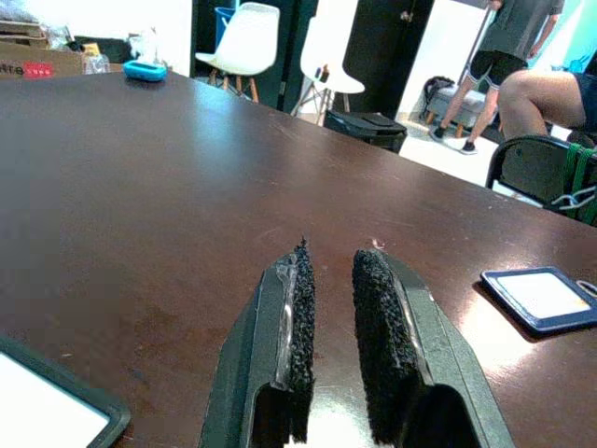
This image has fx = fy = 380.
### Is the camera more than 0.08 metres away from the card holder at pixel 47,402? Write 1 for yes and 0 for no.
1

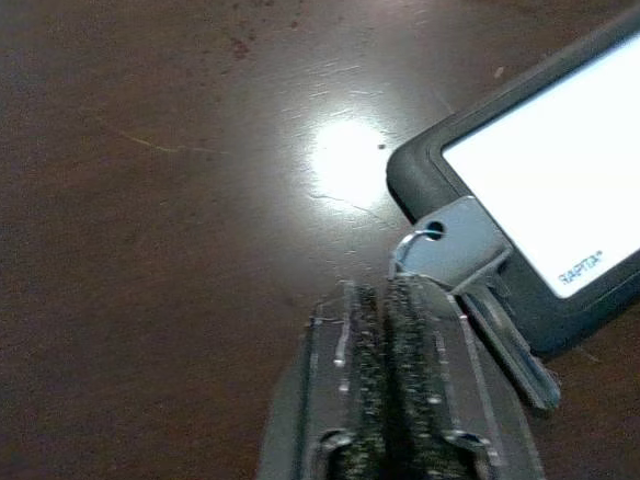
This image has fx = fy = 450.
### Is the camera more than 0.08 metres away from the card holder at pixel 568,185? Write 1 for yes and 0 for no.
1

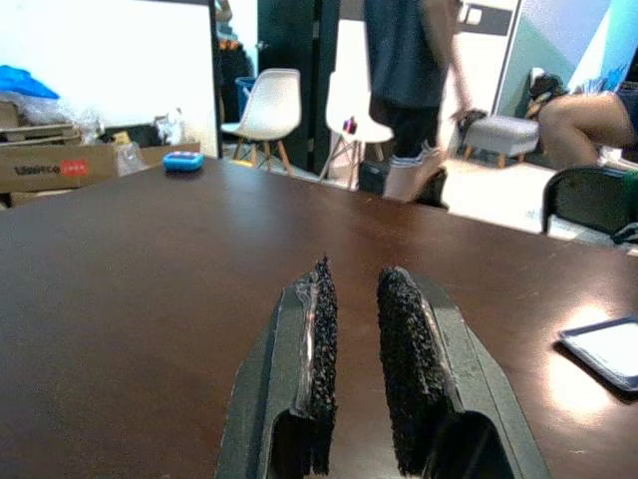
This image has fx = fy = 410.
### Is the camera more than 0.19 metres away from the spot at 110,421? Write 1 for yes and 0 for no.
1

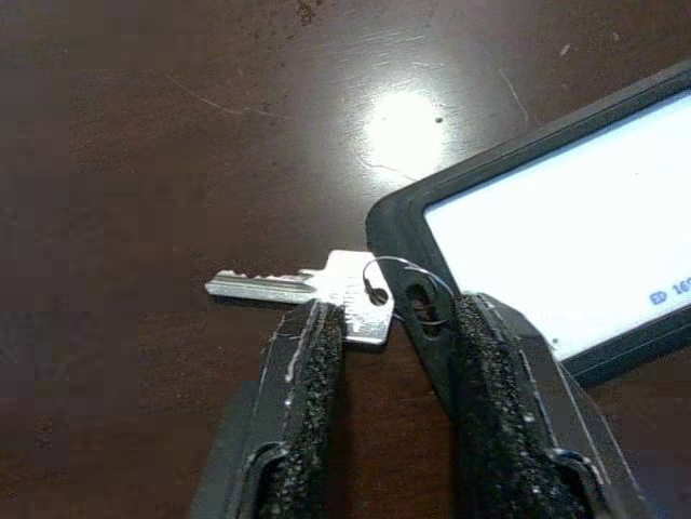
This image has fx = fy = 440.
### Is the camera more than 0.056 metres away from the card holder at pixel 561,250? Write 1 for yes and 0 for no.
1

